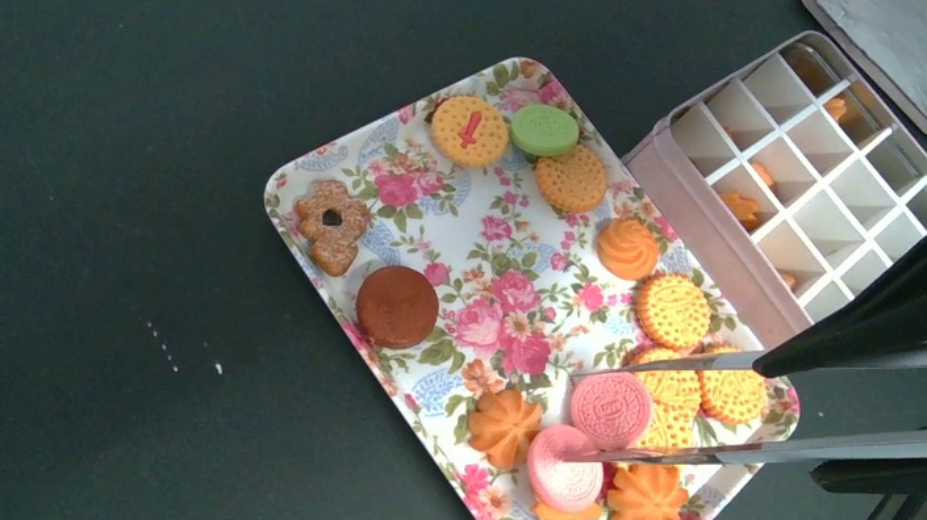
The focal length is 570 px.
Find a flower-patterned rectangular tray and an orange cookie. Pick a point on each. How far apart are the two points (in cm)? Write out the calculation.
Flower-patterned rectangular tray: at (538, 322), depth ≈ 33.8 cm
Orange cookie: at (673, 309), depth ≈ 35.2 cm
Offset across the image ≈ 8.7 cm
Depth offset = 35.2 − 33.8 = 1.4 cm
Distance = √(offset across the image² + depth offset²) = √(8.7² + 1.4²) = 8.8 cm
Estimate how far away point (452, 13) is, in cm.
39.3
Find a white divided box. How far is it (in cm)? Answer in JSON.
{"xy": [859, 195], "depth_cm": 38.4}
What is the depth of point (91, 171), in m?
0.302
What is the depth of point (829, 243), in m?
0.372
